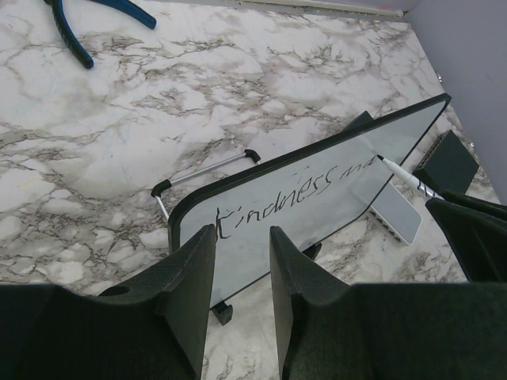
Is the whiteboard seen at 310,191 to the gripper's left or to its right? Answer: Right.
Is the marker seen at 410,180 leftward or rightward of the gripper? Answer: For the marker seen at 410,180, it's right.
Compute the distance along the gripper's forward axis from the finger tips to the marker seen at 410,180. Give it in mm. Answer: 107 mm ahead.
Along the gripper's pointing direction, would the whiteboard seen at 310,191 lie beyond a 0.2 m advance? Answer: Nope.
